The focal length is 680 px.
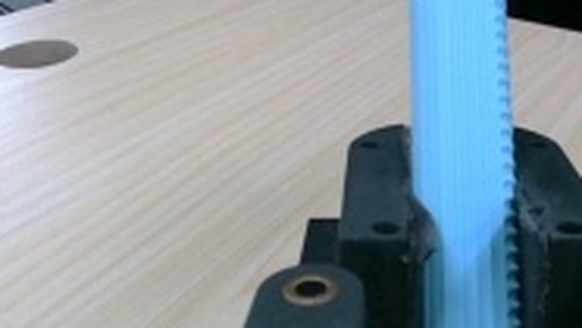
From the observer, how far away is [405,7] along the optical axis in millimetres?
536

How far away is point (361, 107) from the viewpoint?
0.385 m

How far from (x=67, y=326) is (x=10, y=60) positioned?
26.2 centimetres

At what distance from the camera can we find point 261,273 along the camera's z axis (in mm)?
264

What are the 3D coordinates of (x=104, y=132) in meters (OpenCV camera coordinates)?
(-0.093, -0.016, 0.365)

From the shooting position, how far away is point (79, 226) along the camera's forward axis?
29.6 cm

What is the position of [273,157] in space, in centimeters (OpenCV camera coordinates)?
(-0.7, -0.3, 33.9)

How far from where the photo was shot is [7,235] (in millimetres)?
292

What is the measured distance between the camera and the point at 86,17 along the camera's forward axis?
525 millimetres

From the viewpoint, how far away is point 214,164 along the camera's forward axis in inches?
13.19

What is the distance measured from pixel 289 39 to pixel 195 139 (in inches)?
5.96

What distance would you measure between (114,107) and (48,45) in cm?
11.5

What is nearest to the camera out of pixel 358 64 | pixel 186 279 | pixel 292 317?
pixel 292 317

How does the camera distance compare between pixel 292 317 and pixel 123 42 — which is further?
pixel 123 42

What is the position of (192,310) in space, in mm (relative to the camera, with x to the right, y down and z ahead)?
(-33, 51, 248)

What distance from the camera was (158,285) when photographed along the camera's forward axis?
26.1cm

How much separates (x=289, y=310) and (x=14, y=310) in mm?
214

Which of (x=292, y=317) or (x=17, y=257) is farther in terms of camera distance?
(x=17, y=257)

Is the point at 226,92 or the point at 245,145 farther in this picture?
the point at 226,92

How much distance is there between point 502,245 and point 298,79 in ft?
1.146

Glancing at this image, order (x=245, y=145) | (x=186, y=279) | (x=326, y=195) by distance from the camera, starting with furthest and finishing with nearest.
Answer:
(x=245, y=145) > (x=326, y=195) > (x=186, y=279)

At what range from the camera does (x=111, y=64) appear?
0.445 meters

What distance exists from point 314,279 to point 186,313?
187 millimetres
